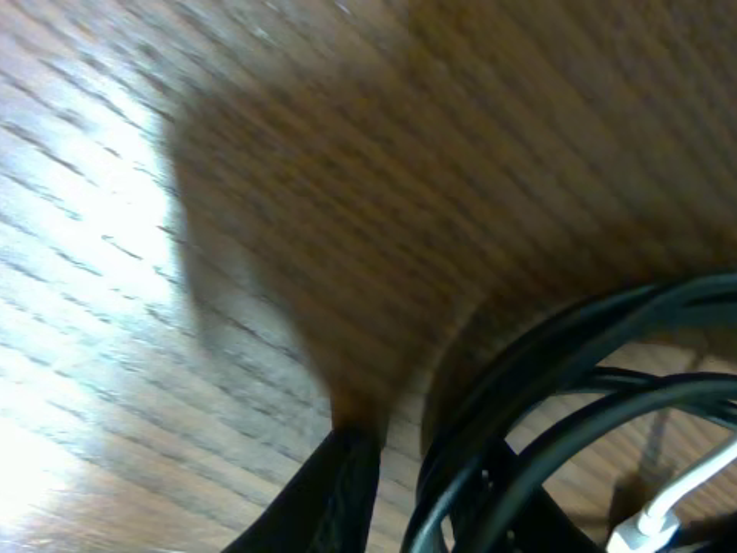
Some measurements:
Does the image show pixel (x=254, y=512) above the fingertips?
No.

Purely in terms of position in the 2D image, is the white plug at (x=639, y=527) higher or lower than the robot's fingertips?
In the 2D image, the white plug at (x=639, y=527) appears lower than the robot's fingertips.

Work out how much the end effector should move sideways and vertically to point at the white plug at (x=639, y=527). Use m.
Adjust 0.052 metres to the right and 0.028 metres down.

